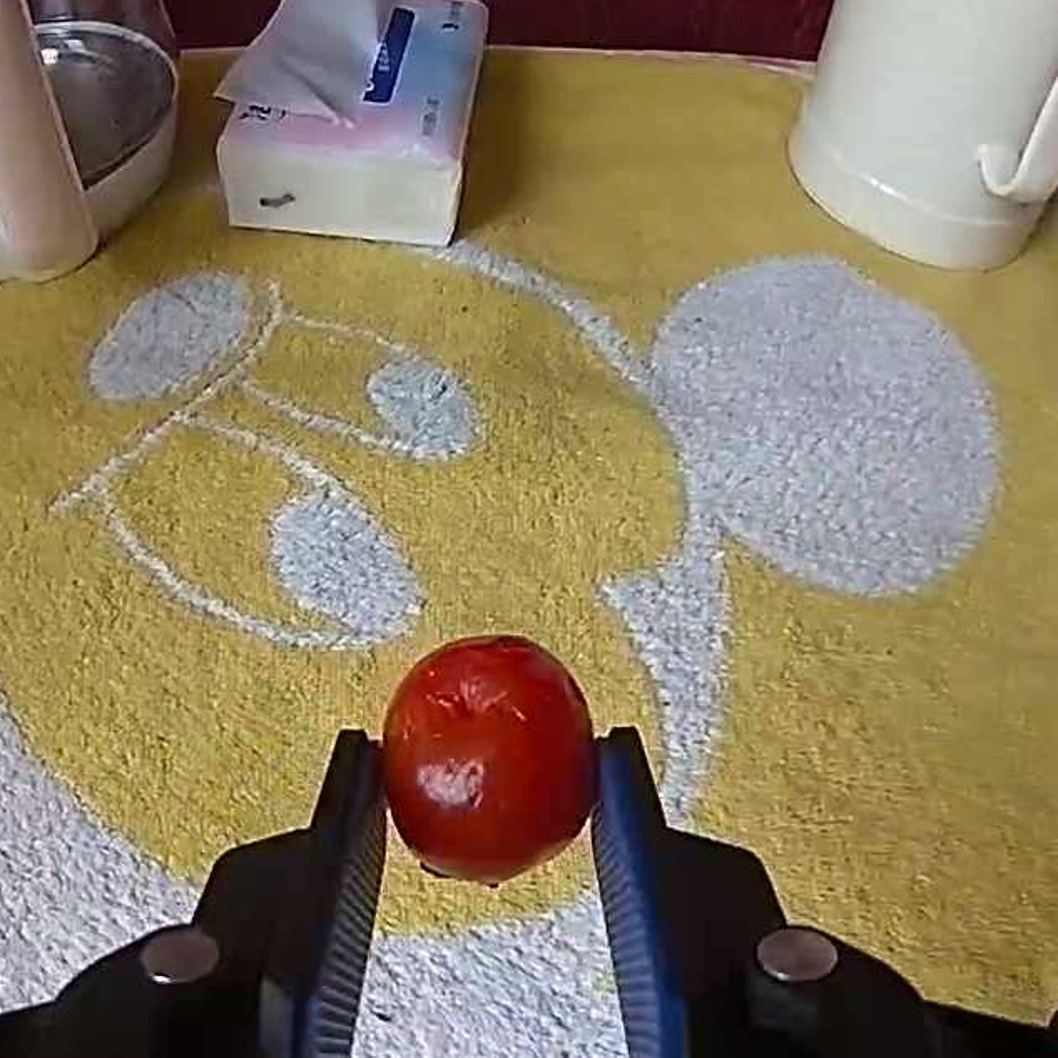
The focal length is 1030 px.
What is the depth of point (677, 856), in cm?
9.3
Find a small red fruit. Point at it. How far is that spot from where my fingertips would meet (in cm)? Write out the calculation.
Where the fingertips would meet: at (483, 763), depth ~ 13.1 cm
Small red fruit: at (492, 764), depth ~ 11.2 cm
Ahead = object depth - fingertip depth = 11.2 - 13.1 = -1.9 cm
Right of the fingertips ~ 0.1 cm
Down from the fingertips ~ -0.5 cm
Total distance = sqrt(ahead**2 + right**2 + down**2) = sqrt((-1.9)**2 + 0.1**2 + (-0.5)**2) = 2.0 cm
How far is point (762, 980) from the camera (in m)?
0.075
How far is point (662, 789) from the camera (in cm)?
27.0
